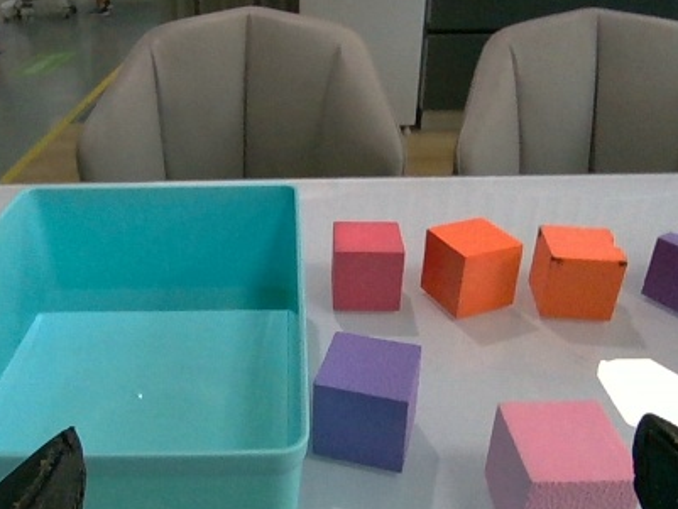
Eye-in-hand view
What's the additional depth of the spot at (453,274) compared with the spot at (210,413), in centimetres?
10.5

Distance from camera to the spot at (413,391): does it exceed 23 centimetres?
Yes.

Depth reading at the spot at (318,389), in centimetres?
40.2

I want to know how far the spot at (453,274) is from the spot at (291,153). I need it in centimetres.
53.4

